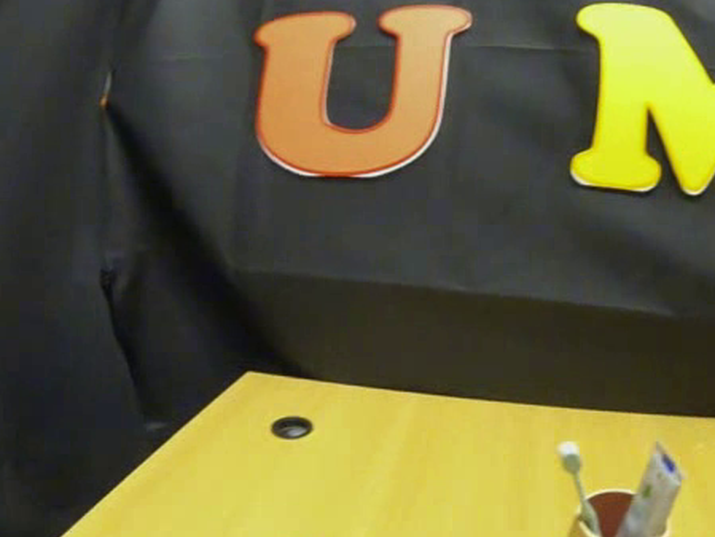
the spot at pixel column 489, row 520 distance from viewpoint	16.2 inches
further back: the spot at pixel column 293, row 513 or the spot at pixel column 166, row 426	the spot at pixel column 166, row 426
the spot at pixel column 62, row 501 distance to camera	26.2 inches
